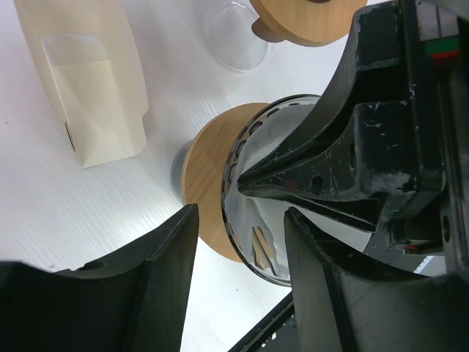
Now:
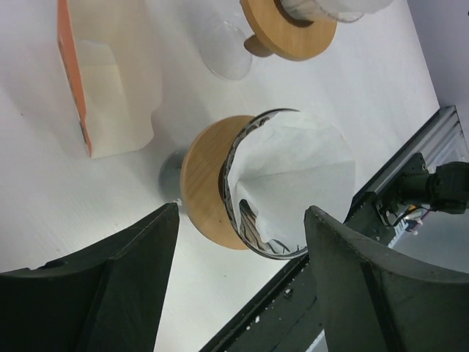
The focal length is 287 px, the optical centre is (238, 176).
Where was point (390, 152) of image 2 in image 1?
hidden
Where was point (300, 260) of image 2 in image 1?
hidden
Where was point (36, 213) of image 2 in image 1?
[27, 229]
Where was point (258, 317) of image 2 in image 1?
[275, 333]
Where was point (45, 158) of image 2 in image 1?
[33, 169]
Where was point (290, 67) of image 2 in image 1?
[313, 51]
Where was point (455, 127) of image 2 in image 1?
out of view
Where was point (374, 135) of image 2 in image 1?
hidden
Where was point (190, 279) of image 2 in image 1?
[198, 294]
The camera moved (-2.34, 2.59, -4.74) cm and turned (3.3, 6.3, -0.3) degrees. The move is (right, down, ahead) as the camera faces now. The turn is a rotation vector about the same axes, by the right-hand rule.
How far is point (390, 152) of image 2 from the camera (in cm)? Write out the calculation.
Match in image 1: hidden, so can't triangulate
Depth by eye: about 59.8 cm
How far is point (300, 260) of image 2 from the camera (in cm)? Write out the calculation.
Match in image 1: hidden, so can't triangulate
Depth by eye: about 47.3 cm
